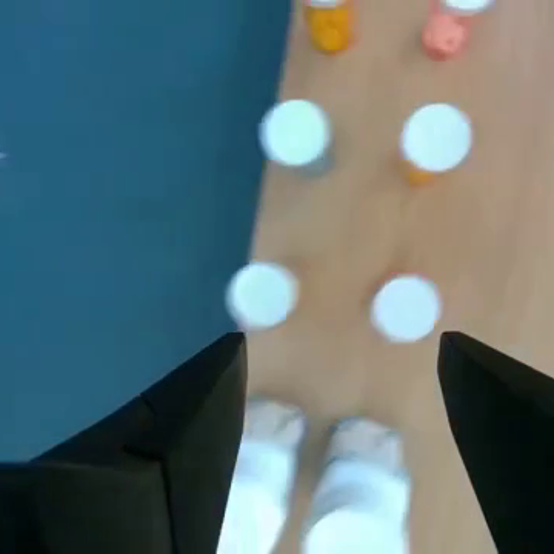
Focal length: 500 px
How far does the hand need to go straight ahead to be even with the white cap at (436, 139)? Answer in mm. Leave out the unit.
108
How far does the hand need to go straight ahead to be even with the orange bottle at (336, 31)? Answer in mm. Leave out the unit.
166
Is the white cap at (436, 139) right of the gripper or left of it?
right
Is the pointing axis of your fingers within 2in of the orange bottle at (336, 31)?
No
